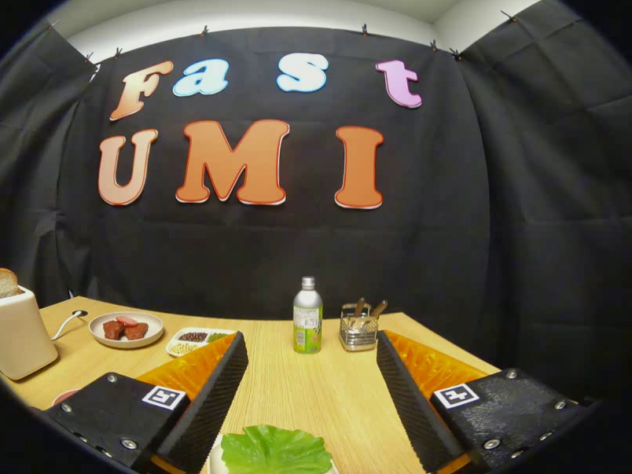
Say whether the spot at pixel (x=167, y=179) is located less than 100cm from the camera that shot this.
yes
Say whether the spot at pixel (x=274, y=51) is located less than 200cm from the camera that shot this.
yes
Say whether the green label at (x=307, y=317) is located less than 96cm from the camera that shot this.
yes
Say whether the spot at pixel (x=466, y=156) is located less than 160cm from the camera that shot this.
yes
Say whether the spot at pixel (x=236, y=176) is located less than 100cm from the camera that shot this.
yes
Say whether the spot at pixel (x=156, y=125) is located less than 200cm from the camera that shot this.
yes
